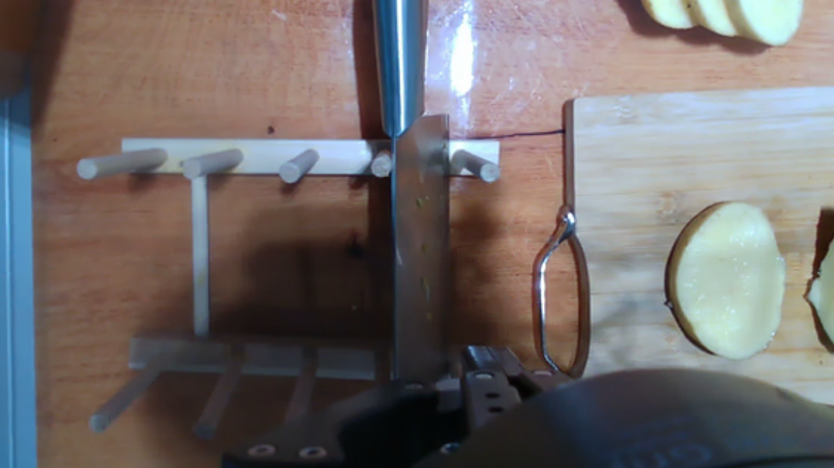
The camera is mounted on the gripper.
I'd like to know the width of the slice at pixel (726, 280). Use inches. Answer in a sentence. The real-world width of the slice at pixel (726, 280) is close to 2.5 in.
i need the depth for the slice at pixel (726, 280)
Use inches. Answer in a sentence. The slice at pixel (726, 280) sits 14.7 in from the camera.
What's the camera depth reading for the knife at pixel (419, 250) (inches)? Answer in a sentence. The camera is separated from the knife at pixel (419, 250) by 12.9 in.
